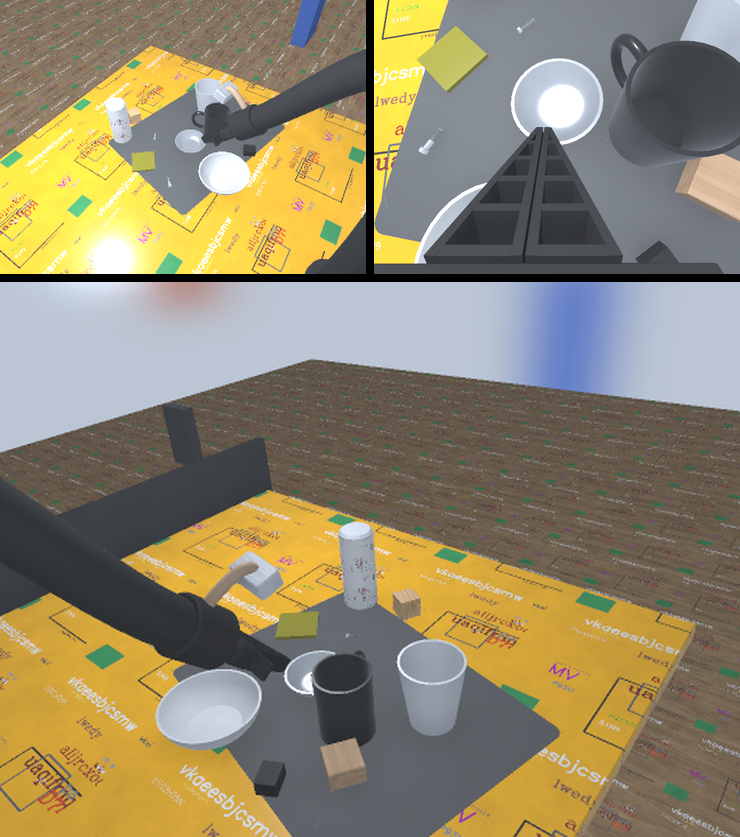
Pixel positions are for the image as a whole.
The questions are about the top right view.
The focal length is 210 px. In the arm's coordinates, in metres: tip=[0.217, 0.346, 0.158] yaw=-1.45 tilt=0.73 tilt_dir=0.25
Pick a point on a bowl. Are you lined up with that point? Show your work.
Bowl: pixel (558, 98)
Going straight down, the gripper lands at: (555, 151)
Gap right in the image ≈ 0.002 m
Gap up in the image ≈ 0.053 m
Image right, in the arm's axes = (cos(yaw), sin(yaw)) = (cos(-1.45), sin(-1.45)) = (0.121, -0.993)
Image up, in the arm's axes = (-sin(yaw), cos(yaw)) = (0.993, 0.121)
Move = gap right × image right + gap up × image up = 0.002 × (0.121, -0.993) + 0.053 × (0.993, 0.121) = (0.053, 0.004) m
New position = tip + move = (0.217, 0.346) + (0.053, 0.004) = (0.270, 0.350) m
Distance to move = √(0.053² + 0.004²) = 0.053 m
Lined up (within 0.02 m)? 0.053 ≥ 0.02, so no
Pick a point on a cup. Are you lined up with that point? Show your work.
Cup: pixel (730, 14)
Going straight down, the gripper lands at: (555, 151)
Gap right in the image ≈ 0.125 m
Gap up in the image ≈ 0.076 m
Image right, in the arm's axes = (cos(yaw), sin(yaw)) = (cos(-1.45), sin(-1.45)) = (0.121, -0.993)
Image up, in the arm's axes = (-sin(yaw), cos(yaw)) = (0.993, 0.121)
Move = gap right × image right + gap up × image up = 0.125 × (0.121, -0.993) + 0.076 × (0.993, 0.121) = (0.091, -0.115) m
New position = tip + move = (0.217, 0.346) + (0.091, -0.115) = (0.308, 0.231) m
Distance to move = √(0.091² + (-0.115)²) = 0.147 m
Lined up (within 0.02 m)? 0.147 ≥ 0.02, so no
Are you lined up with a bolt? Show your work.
Bolt: pixel (430, 142)
Going straight down, the gripper lands at: (555, 151)
Gap right in the image ≈ -0.128 m
Gap up in the image ≈ 0.009 m
Image right, in the arm's axes = (cos(yaw), sin(yaw)) = (cos(-1.45), sin(-1.45)) = (0.121, -0.993)
Image up, in the arm's axes = (-sin(yaw), cos(yaw)) = (0.993, 0.121)
Move = gap right × image right + gap up × image up = -0.128 × (0.121, -0.993) + 0.009 × (0.993, 0.121) = (-0.007, 0.128) m
New position = tip + move = (0.217, 0.346) + (-0.007, 0.128) = (0.210, 0.474) m
Distance to move = √((-0.007)² + 0.128²) = 0.128 m
Lined up (within 0.02 m)? 0.128 ≥ 0.02, so no
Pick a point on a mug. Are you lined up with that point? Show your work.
Mug: pixel (680, 102)
Going straight down, the gripper lands at: (555, 151)
Gap right in the image ≈ 0.115 m
Gap up in the image ≈ 0.039 m
Image right, in the arm's axes = (cos(yaw), sin(yaw)) = (cos(-1.45), sin(-1.45)) = (0.121, -0.993)
Image up, in the arm's axes = (-sin(yaw), cos(yaw)) = (0.993, 0.121)
Move = gap right × image right + gap up × image up = 0.115 × (0.121, -0.993) + 0.039 × (0.993, 0.121) = (0.053, -0.109) m
New position = tip + move = (0.217, 0.346) + (0.053, -0.109) = (0.270, 0.237) m
Distance to move = √(0.053² + (-0.109)²) = 0.121 m
Lined up (within 0.02 m)? 0.121 ≥ 0.02, so no
